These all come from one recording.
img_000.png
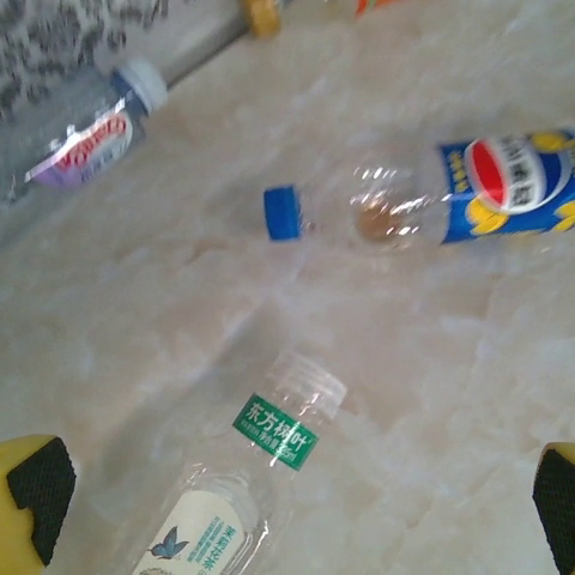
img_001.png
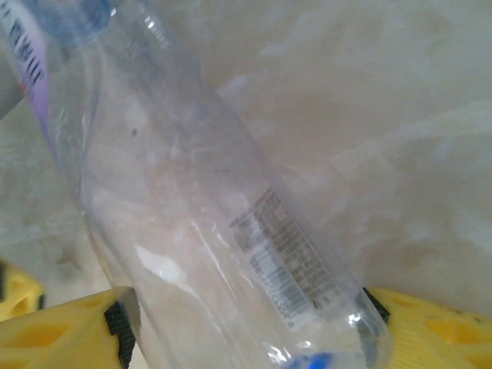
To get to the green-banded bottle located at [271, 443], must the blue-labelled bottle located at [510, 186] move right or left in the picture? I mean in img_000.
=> Left
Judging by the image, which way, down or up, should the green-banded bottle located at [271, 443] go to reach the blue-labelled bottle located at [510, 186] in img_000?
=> Up
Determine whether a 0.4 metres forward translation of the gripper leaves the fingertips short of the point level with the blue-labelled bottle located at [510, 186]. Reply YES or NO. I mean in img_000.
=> NO
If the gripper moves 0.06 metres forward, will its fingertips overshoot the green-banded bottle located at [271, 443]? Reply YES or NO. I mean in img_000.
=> NO
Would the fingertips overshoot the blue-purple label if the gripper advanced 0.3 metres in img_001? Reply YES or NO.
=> YES
